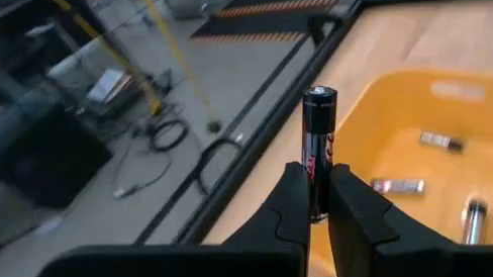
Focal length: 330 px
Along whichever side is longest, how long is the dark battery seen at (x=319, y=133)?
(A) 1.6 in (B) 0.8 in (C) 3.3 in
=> A
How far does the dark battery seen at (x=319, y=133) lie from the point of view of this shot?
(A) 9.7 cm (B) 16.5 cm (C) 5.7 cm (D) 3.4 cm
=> A
